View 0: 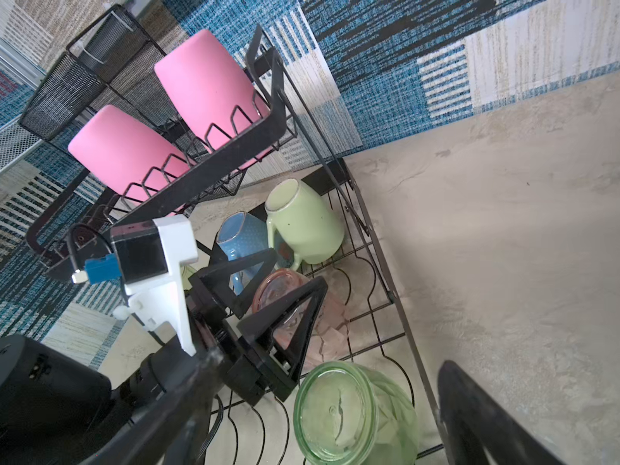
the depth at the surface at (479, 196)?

13.3 inches.

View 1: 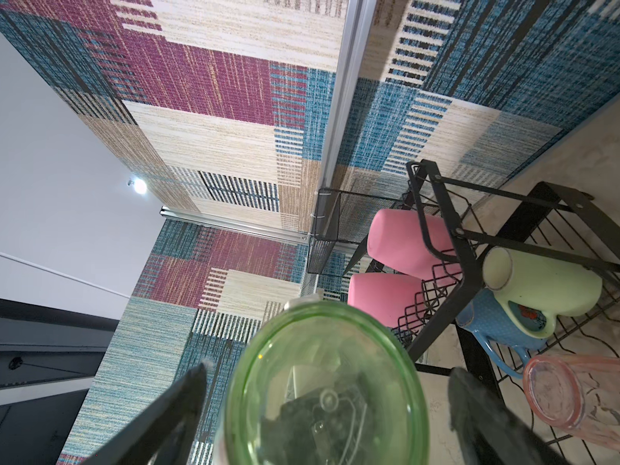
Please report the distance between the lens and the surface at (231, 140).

23.6 inches.

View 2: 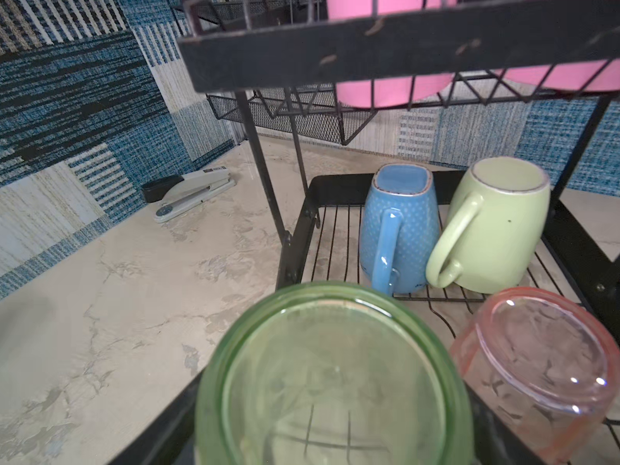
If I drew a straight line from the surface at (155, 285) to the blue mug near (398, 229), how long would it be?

13.1 inches.

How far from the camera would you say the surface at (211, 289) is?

14.0 inches.

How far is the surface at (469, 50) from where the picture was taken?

3.3 inches.

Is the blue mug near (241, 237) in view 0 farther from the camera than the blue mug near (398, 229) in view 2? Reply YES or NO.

YES.

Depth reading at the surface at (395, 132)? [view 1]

20.1 inches.

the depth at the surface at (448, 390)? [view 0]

3.4 inches.

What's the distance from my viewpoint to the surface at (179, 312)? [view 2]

13.2 inches.

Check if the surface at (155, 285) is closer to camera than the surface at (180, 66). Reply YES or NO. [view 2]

YES.

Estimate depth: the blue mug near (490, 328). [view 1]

14.3 inches.

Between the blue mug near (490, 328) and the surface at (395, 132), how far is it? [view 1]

14.1 inches.

